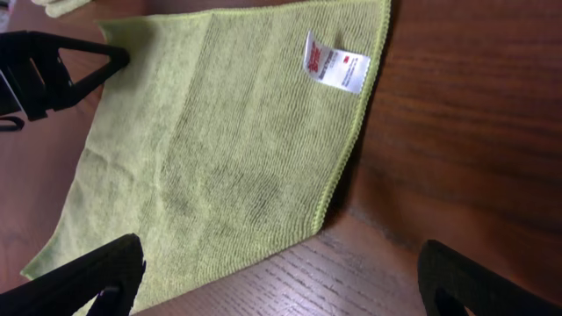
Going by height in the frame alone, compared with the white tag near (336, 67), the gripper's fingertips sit lower.
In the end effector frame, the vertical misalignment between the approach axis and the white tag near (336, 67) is 5 centimeters up.
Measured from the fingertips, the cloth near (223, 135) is 12 centimeters away.
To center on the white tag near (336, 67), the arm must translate right.
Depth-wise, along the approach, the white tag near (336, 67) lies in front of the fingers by 9 centimeters.
